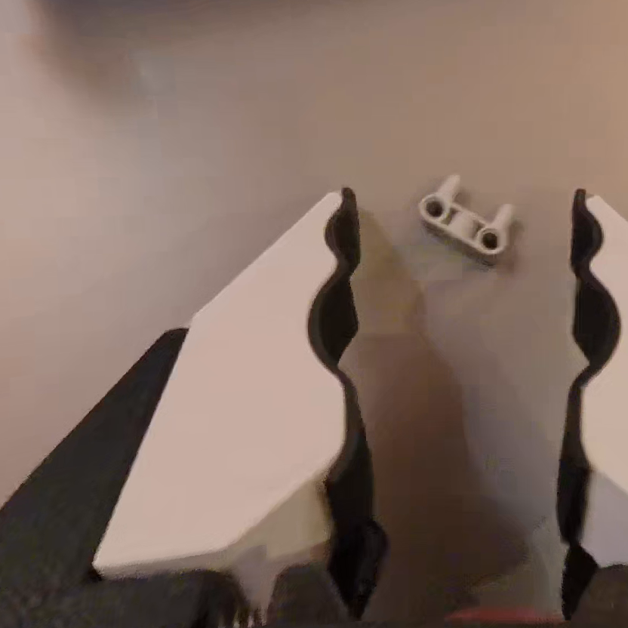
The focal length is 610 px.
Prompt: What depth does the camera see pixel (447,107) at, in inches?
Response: 6.4 in

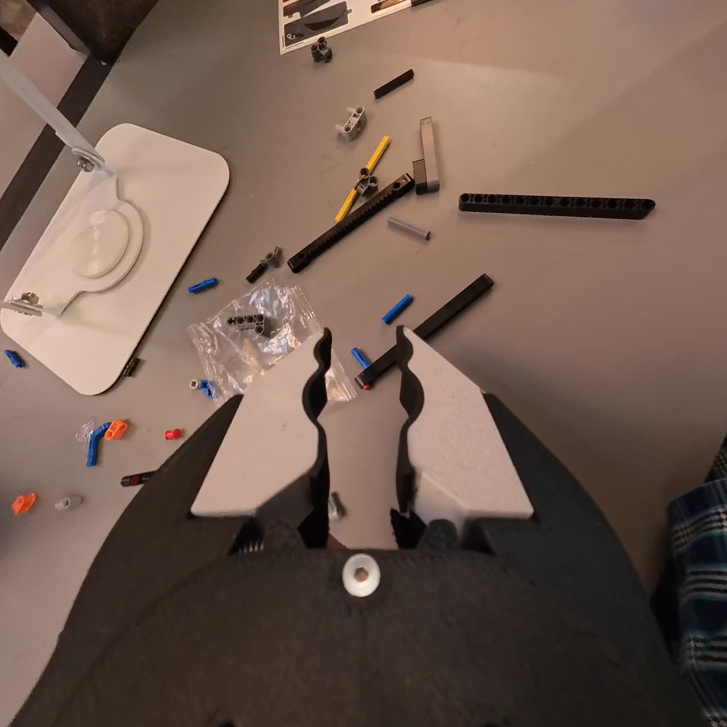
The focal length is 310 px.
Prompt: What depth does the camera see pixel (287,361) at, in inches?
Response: 4.3 in

